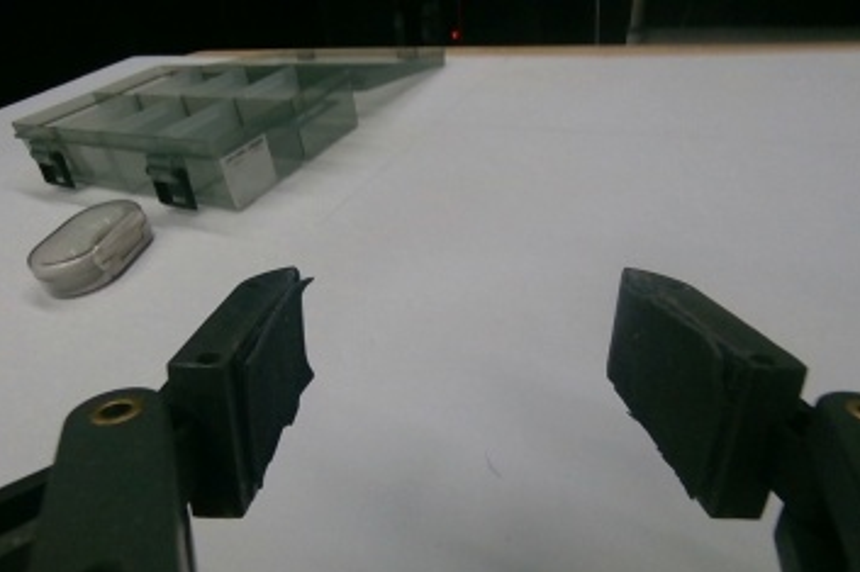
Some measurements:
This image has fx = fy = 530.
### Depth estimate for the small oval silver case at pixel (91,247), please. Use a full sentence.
The distance between the camera and the small oval silver case at pixel (91,247) comes out to 24.7 cm.

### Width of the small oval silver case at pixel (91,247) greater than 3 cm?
yep

